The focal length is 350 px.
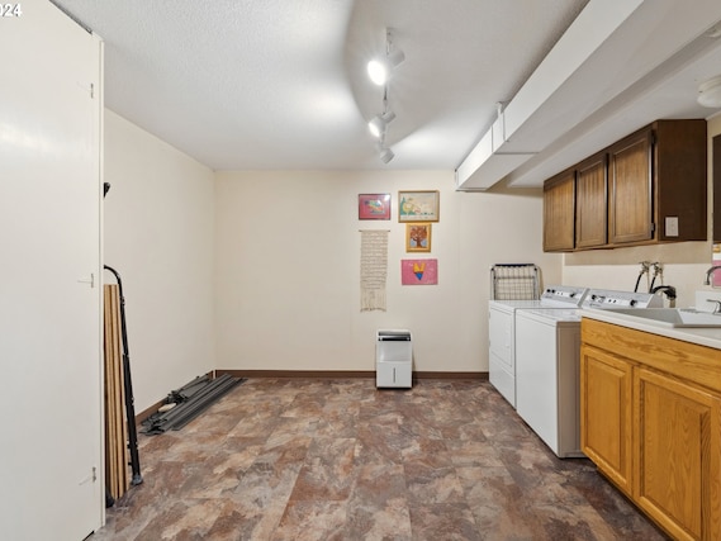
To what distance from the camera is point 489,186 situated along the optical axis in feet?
12.7

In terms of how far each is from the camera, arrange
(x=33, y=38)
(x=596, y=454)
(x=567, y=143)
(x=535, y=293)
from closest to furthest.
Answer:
(x=33, y=38) < (x=596, y=454) < (x=567, y=143) < (x=535, y=293)

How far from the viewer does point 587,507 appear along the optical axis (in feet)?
6.03

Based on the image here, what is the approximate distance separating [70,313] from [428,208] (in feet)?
11.0

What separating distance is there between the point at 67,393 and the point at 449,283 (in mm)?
3424

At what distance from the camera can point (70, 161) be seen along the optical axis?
61.9 inches

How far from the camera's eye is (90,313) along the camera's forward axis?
168cm

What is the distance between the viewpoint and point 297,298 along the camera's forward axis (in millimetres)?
4157

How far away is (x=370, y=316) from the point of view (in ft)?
13.5

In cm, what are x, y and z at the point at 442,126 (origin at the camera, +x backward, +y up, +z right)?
(-277, 116, 67)

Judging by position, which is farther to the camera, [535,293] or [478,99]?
[535,293]

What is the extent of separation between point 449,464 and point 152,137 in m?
3.51

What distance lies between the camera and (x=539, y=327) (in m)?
2.56

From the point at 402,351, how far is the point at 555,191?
2328 mm

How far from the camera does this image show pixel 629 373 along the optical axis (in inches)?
68.6

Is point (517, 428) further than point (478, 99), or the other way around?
point (517, 428)

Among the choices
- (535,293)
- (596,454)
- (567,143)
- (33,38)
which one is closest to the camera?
(33,38)

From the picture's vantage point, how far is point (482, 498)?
192 centimetres

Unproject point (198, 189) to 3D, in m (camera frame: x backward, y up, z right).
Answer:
(-3.84, 0.88, -1.76)

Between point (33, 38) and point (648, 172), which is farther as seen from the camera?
point (648, 172)

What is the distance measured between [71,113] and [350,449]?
2491mm

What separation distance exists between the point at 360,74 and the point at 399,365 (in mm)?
2769

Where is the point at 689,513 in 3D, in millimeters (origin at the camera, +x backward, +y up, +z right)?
(-1377, -992, 1346)
